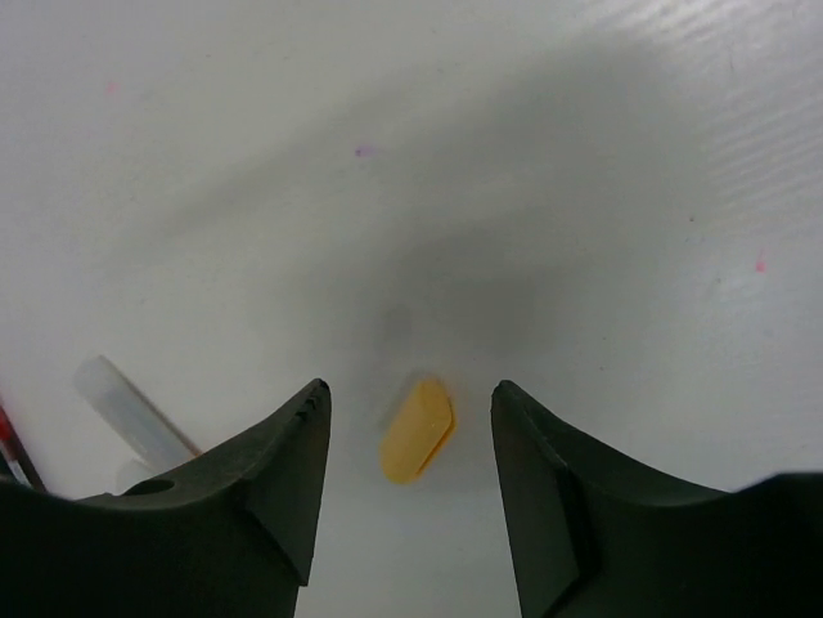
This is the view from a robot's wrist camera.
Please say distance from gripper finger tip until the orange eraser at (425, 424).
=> approx 0.053 m
